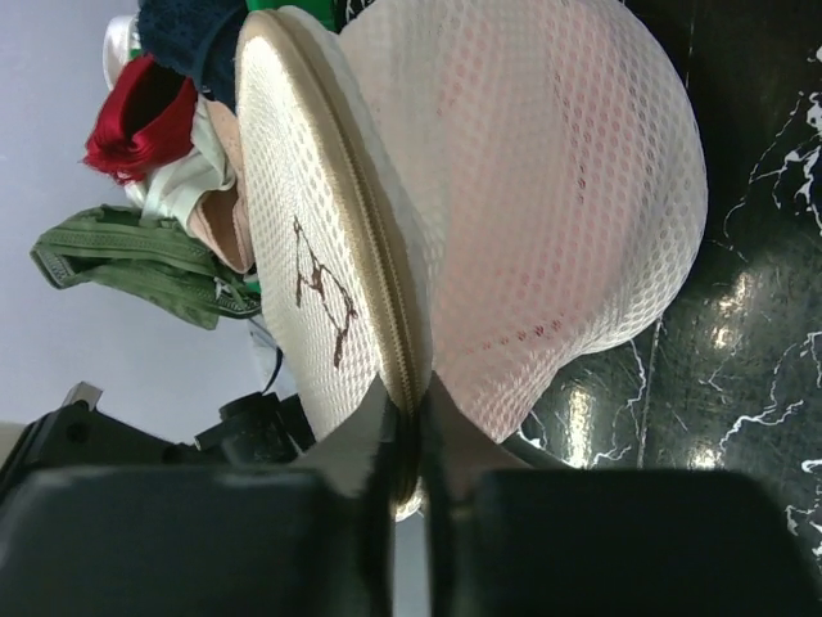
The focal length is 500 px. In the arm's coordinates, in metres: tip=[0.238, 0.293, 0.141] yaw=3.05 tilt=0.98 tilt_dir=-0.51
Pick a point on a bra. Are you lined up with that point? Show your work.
Bra: pixel (501, 309)
Going straight down, the gripper lands at: (652, 269)
Gap right in the picture ≈ 0.007 m (as if seen from straight overhead; perspective puts the point's pixel left of the landing spot)
Gap up in the picture ≈ 0.017 m (as if seen from straight overhead; perspective puts the point's pixel below the landing spot)
Picture right, in the arm's axes = (cos(yaw), sin(yaw)) = (cos(3.05), sin(3.05)) = (-0.996, 0.091)
Picture up, in the arm's axes = (-sin(yaw), cos(yaw)) = (-0.091, -0.996)
Move = gap right × picture right + gap up × picture up = 0.007 × (-0.996, 0.091) + 0.017 × (-0.091, -0.996) = (-0.009, -0.016) m
Goal = tip + move = (0.238, 0.293) + (-0.009, -0.016) = (0.229, 0.277) m
Distance to move = √((-0.009)² + (-0.016)²) = 0.018 m
Lined up (within 0.02 m)? 0.018 < 0.02, so yes
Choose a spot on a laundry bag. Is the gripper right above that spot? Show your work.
Laundry bag: pixel (565, 154)
Going straight down, the gripper lands at: (652, 269)
Gap right in the picture ≈ -0.001 m
Gap up in the picture ≈ 0.056 m
Picture right, in the arm's axes = (cos(yaw), sin(yaw)) = (cos(3.05), sin(3.05)) = (-0.996, 0.091)
Picture up, in the arm's axes = (-sin(yaw), cos(yaw)) = (-0.091, -0.996)
Move = gap right × picture right + gap up × picture up = -0.001 × (-0.996, 0.091) + 0.056 × (-0.091, -0.996) = (-0.004, -0.056) m
Goal = tip + move = (0.238, 0.293) + (-0.004, -0.056) = (0.234, 0.237) m
Distance to move = √((-0.004)² + (-0.056)²) = 0.056 m
Lined up (within 0.02 m)? 0.056 ≥ 0.02, so no
